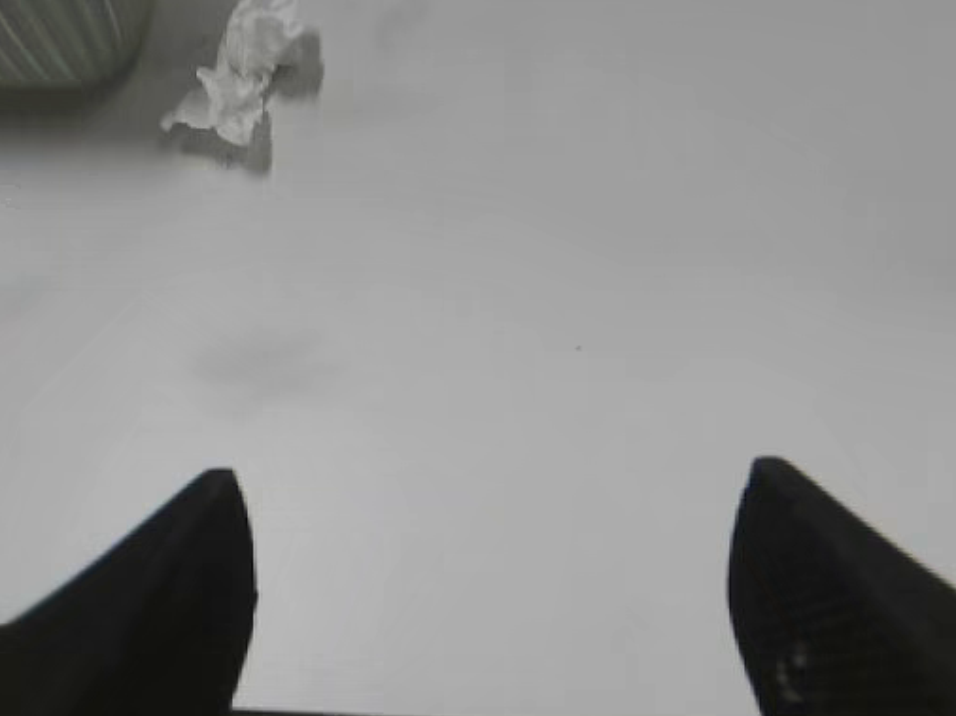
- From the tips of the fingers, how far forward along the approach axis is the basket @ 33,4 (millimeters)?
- 318mm
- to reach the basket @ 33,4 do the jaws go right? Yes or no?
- no
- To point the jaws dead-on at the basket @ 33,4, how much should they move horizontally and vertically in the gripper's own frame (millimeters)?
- left 187mm / up 42mm
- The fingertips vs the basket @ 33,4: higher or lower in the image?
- lower
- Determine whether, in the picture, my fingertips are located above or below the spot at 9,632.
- above
